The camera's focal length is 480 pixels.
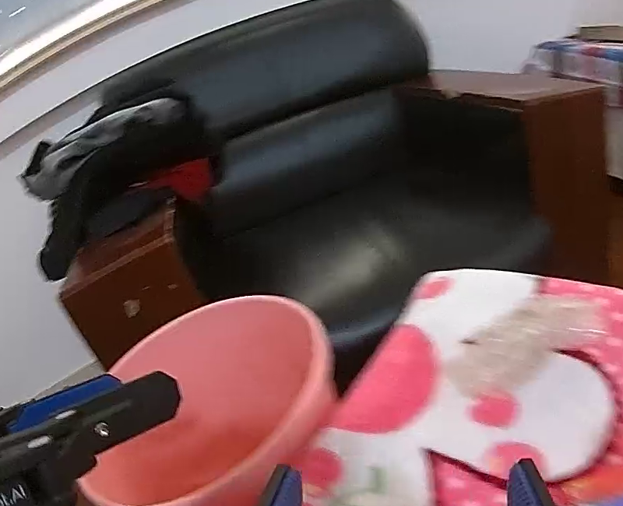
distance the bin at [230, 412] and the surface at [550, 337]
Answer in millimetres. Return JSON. {"result_mm": 328}
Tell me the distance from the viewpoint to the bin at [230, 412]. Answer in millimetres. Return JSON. {"result_mm": 467}
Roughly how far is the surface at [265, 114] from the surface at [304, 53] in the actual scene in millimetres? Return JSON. {"result_mm": 181}
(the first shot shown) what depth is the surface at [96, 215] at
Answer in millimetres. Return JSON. {"result_mm": 761}
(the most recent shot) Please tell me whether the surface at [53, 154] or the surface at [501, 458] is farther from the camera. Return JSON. {"result": "surface at [53, 154]"}
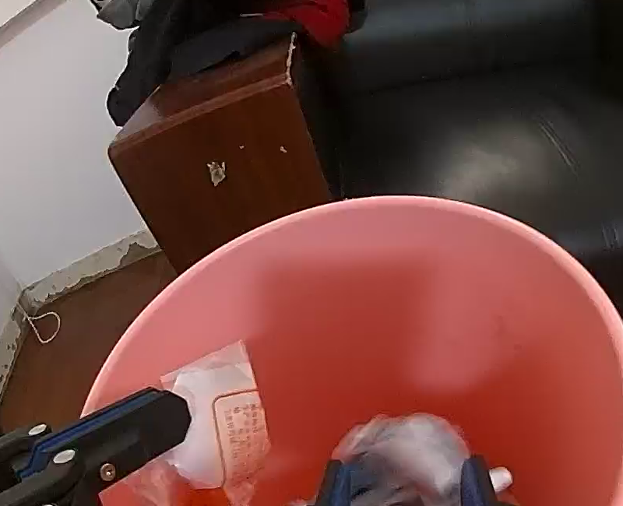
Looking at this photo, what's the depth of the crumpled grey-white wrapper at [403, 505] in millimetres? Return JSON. {"result_mm": 112}
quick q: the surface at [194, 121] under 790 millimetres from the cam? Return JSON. {"result": true}
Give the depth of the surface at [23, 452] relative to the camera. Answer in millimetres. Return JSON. {"result_mm": 125}
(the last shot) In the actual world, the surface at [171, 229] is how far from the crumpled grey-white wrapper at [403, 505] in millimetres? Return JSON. {"result_mm": 404}
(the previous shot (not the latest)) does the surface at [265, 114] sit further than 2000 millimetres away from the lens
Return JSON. {"result": false}
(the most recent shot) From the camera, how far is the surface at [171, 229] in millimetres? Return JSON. {"result_mm": 470}
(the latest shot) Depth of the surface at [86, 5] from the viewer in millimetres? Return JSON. {"result_mm": 969}
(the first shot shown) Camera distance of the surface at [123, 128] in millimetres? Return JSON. {"result_mm": 758}
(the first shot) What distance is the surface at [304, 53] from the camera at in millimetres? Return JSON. {"result_mm": 1101}
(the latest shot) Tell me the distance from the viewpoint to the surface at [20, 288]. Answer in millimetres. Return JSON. {"result_mm": 1455}
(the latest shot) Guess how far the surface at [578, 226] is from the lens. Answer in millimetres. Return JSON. {"result_mm": 456}
